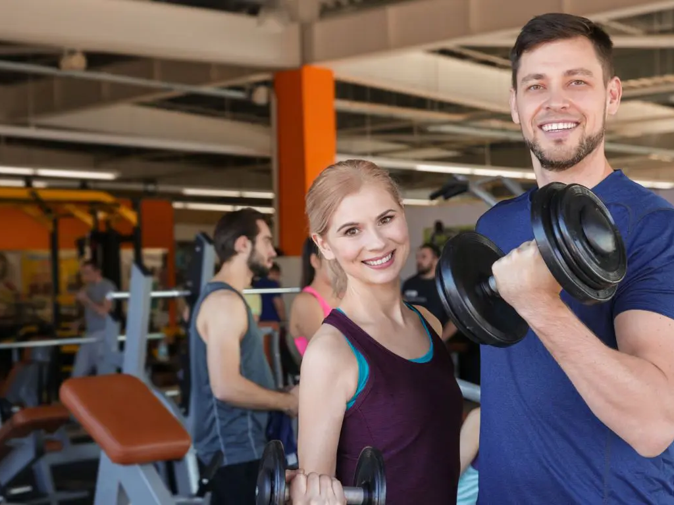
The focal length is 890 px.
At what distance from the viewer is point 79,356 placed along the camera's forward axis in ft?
22.2

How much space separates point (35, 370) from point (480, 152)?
210 inches

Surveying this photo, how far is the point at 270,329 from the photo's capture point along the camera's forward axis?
177 inches

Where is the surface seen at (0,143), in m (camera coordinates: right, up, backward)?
(-4.52, 1.47, -11.99)

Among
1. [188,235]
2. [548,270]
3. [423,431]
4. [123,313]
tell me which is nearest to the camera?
[548,270]

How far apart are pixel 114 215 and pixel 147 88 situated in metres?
1.94

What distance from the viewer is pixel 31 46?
860 cm

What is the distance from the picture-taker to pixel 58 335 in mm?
9702

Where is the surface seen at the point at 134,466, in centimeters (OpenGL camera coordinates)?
(-60, -64, -267)

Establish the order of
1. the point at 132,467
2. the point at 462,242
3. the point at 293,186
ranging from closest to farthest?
the point at 462,242
the point at 132,467
the point at 293,186

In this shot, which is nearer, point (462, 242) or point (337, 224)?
point (462, 242)

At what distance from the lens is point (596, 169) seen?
1.30 meters

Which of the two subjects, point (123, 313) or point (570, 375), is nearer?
point (570, 375)

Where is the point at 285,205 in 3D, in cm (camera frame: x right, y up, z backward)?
(-49, 45, -851)

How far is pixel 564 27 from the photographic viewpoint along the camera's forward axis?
126cm

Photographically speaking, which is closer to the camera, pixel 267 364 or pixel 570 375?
pixel 570 375

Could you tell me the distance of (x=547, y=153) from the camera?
129cm

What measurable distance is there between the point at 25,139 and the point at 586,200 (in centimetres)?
1231

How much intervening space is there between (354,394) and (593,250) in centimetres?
54

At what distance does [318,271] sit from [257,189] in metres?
7.41

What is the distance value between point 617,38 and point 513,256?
713 centimetres

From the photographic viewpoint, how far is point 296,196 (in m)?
8.37

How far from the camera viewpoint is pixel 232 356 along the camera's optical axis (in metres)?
2.87
